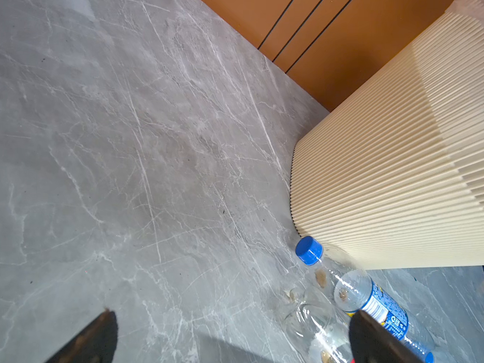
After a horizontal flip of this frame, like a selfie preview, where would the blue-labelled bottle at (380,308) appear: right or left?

left

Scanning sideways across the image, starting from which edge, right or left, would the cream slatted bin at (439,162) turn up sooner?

right

